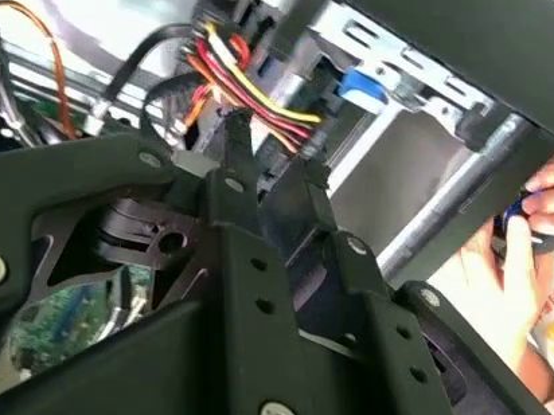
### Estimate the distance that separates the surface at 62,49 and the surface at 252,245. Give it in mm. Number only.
274

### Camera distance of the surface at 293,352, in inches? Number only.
3.0

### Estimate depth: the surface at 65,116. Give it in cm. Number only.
29.1

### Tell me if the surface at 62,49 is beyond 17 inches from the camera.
No.

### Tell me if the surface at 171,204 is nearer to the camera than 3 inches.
No.

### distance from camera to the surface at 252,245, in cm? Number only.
9.6

